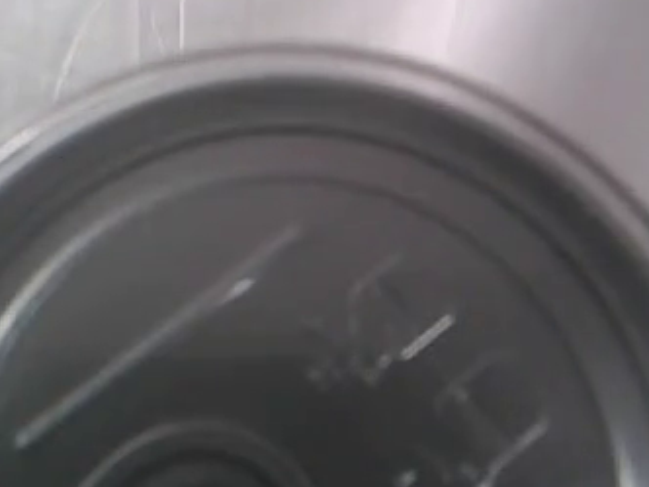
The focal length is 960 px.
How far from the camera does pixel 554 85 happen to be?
0.49m

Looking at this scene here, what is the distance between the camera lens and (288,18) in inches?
23.31

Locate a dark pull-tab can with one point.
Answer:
(298, 384)

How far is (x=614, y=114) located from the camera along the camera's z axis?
480 mm

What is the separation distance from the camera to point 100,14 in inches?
27.43

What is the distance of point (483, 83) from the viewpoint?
51.5 centimetres

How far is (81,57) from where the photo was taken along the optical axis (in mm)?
732

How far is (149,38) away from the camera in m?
0.68
